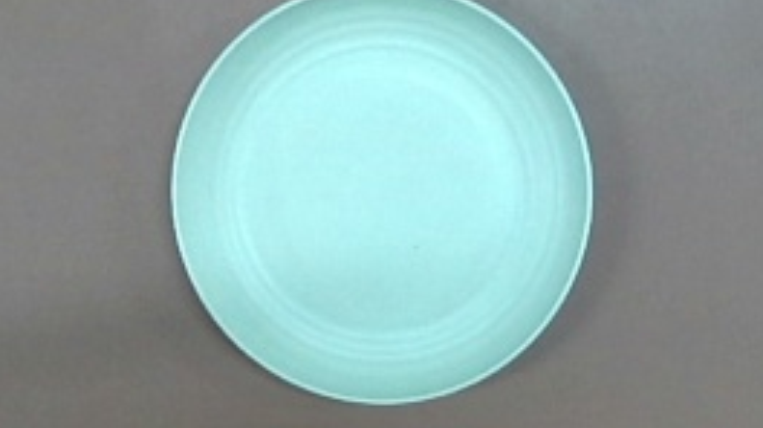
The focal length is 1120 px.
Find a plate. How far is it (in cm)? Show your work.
Location: (385, 172)
Edges: (174, 193), (591, 193)
Span in the image = 591 - 174 = 417 px
True span ≈ 22.3 cm
Depth = focal length · true span / span in the image = 1120 · 22.3 / 417 = 59.9 cm
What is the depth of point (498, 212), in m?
0.608
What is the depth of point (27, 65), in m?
0.606
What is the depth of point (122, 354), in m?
0.638
